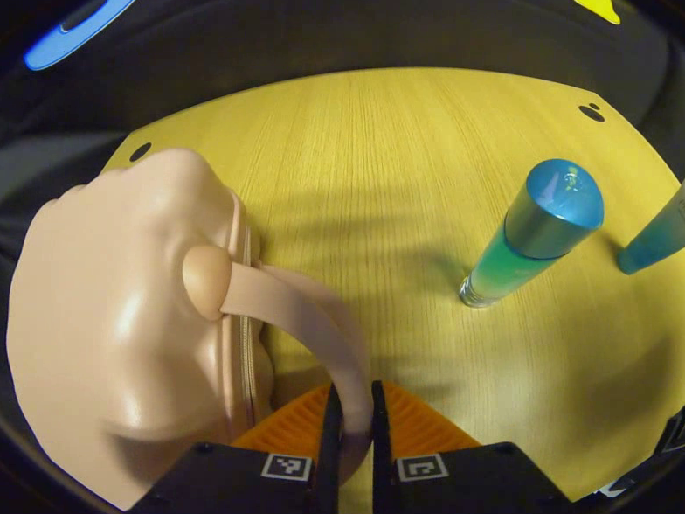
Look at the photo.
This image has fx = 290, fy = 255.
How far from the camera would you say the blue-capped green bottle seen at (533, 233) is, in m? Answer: 0.087
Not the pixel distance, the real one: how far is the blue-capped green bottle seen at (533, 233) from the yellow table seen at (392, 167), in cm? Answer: 21.7
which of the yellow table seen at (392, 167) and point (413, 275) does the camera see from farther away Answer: yellow table seen at (392, 167)
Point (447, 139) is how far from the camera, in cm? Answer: 28.9
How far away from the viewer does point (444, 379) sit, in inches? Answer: 7.0
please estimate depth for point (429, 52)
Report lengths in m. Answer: 0.339
